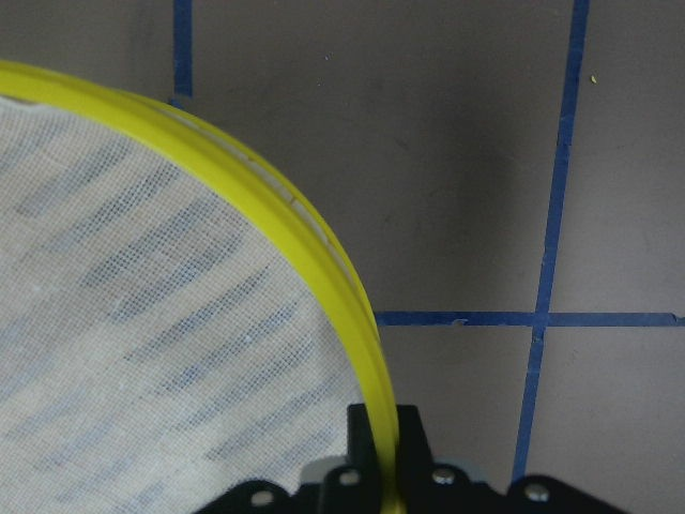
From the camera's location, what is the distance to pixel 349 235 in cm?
31.5

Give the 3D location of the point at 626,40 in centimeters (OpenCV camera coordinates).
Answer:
(17.7, -13.6, 31.0)

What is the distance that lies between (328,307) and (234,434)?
0.215ft

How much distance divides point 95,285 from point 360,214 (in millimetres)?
187

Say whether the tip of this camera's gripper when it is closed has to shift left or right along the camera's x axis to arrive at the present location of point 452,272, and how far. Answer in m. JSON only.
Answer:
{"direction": "right", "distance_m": 0.059}

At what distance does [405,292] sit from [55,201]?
0.742ft

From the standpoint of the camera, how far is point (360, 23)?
289 mm

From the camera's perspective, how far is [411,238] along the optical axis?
32.1 cm

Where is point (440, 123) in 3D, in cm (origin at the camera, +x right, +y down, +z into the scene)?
(5.9, -8.2, 30.7)

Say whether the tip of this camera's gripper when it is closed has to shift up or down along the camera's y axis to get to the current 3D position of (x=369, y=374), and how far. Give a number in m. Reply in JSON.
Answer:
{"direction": "up", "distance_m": 0.027}

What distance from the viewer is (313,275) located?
123 millimetres

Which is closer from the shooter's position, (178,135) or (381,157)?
(178,135)

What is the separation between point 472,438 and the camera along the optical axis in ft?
1.176

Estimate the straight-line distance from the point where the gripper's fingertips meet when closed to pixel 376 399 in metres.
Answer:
0.036

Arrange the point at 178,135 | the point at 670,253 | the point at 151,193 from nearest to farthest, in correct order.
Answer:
the point at 178,135, the point at 151,193, the point at 670,253

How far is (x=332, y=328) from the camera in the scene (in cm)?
15.3

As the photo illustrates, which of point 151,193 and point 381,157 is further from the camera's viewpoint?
point 381,157

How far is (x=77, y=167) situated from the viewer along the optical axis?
140 mm

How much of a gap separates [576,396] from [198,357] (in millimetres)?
305

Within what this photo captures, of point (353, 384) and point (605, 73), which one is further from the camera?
point (605, 73)

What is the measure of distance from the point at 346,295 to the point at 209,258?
1.91 inches

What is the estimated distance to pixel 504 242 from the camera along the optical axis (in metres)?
0.329

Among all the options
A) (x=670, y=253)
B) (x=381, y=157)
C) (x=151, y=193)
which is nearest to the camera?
(x=151, y=193)

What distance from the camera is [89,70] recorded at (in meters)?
0.277

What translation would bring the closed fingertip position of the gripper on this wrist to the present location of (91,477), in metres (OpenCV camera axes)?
(-0.097, 0.016, 0.006)

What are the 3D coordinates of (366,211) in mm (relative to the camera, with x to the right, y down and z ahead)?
(14, -29, 313)

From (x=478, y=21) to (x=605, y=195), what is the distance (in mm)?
140
